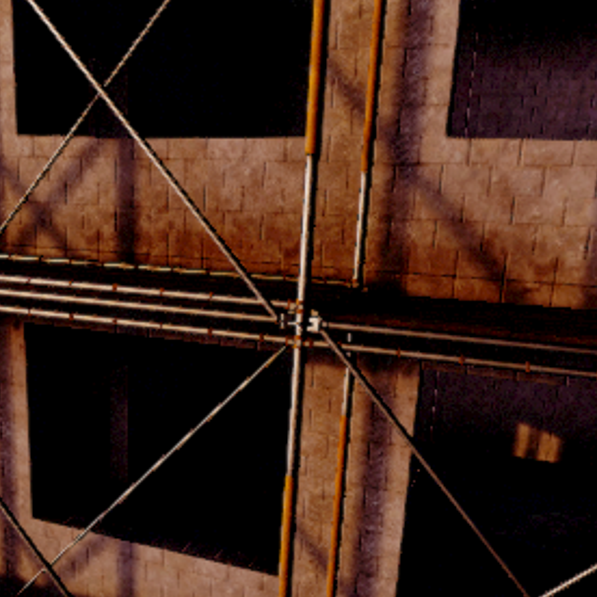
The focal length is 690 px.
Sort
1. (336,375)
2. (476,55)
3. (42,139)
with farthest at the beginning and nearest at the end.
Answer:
(476,55) → (42,139) → (336,375)

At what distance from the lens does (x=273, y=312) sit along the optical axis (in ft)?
13.9

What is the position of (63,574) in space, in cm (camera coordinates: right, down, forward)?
(-261, 305, 716)

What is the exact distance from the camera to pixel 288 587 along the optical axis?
443cm

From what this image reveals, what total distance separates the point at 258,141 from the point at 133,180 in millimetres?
1252

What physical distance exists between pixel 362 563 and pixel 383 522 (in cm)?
47

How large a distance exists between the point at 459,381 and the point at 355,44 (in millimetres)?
9137

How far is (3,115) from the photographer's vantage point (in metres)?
6.74

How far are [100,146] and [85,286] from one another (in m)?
2.27

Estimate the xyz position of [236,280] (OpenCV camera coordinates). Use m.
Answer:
(-0.53, -0.13, 5.80)

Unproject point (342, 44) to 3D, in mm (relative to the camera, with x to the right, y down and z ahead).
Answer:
(315, -1946, 5758)

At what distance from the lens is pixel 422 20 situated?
18.3ft

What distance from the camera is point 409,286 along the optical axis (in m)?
5.78

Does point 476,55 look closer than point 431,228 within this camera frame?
No

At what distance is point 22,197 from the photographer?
21.5ft

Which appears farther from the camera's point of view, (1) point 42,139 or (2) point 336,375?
(1) point 42,139

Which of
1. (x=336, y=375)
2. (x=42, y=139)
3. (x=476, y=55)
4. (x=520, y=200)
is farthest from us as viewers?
(x=476, y=55)

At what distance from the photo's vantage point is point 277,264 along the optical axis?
6085 millimetres

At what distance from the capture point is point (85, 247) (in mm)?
6628

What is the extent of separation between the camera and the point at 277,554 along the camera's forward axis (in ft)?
29.1

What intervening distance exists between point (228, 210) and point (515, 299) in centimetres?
250

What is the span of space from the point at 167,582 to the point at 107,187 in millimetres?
3995
